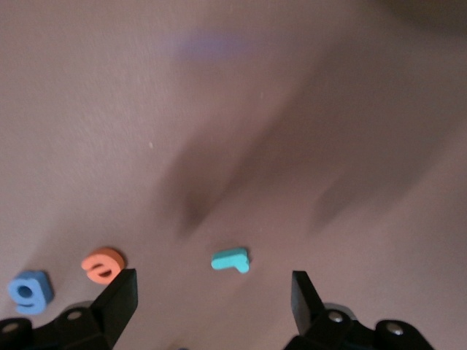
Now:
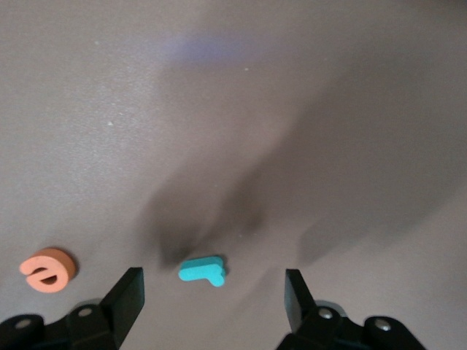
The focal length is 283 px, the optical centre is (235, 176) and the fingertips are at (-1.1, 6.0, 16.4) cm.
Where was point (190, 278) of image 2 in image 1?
[221, 266]
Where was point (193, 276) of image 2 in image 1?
[223, 265]
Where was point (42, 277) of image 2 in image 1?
[99, 271]
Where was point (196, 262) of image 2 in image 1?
[225, 253]
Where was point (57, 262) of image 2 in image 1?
[110, 259]
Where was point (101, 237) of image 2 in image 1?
[142, 235]
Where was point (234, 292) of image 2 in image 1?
[257, 276]
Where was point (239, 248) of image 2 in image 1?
[260, 239]
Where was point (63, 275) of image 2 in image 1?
[116, 269]
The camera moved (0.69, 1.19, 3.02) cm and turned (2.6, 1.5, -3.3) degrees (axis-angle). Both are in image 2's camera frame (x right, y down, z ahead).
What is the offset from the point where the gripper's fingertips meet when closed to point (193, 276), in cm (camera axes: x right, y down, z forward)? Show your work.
In image 1: (223, 265)
Lens distortion: small
Without the rotation = (223, 265) rotated by (-2.6, -1.5, 3.3) degrees = (210, 278)
Disparity in x = 210 - 193 = 17 px
Pixels from centre = 210 - 235 = -25 px
Depth = (focal length × move right - pixels from centre × move ahead) / disparity = (283 × 0.69 - (-25) × 3.02) / 17 = (195.27 - (-75.5)) / 17 = 270.77 / 17 = 15.9 cm
Right of the camera = (x - centre x) × depth / focal length = (193 - 235) × 15.9 / 283 = -2.4 cm
Down from the camera = (y - centre y) × depth / focal length = (276 - 176) × 15.9 / 283 = 5.6 cm
From the fingertips = (right, down, depth) - fingertips = (-2.4, 5.6, 15.9) - (-1.1, 6.0, 16.4) = (-1.3, -0.4, -0.5) cm
Is that point where the fingertips would close? yes
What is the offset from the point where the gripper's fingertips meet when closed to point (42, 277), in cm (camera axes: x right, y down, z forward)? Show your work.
In image 1: (99, 271)
Lens distortion: small
Without the rotation = (99, 271) rotated by (-2.6, -1.5, 3.3) degrees = (82, 278)
Disparity in x = 82 - 42 = 40 px
Pixels from centre = 82 - 235 = -153 px
Depth = (focal length × move right - pixels from centre × move ahead) / disparity = (283 × 0.69 - (-153) × 3.02) / 40 = (195.27 - (-462.06)) / 40 = 657.33 / 40 = 16.4 cm
Right of the camera ≈ -11.3 cm
Down from the camera ≈ 6.0 cm
From the fingertips = (right, down, depth) - fingertips = (-11.3, 6.0, 16.4) - (-1.1, 6.0, 16.4) = (-10.2, 0.0, 0.0) cm
Is that point where the fingertips would close? no
